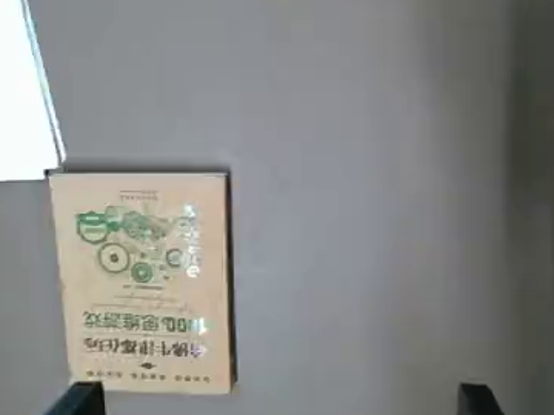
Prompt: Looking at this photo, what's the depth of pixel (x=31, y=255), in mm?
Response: 632 mm, roughly.

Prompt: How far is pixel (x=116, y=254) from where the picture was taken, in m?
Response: Its depth is about 0.607 m.

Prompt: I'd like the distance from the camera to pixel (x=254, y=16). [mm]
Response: Close to 552 mm.

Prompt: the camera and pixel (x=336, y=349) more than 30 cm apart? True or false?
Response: True.

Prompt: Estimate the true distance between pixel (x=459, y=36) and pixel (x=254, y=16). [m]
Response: They're about 0.189 m apart.

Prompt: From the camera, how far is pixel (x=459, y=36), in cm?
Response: 53.4 cm from the camera.

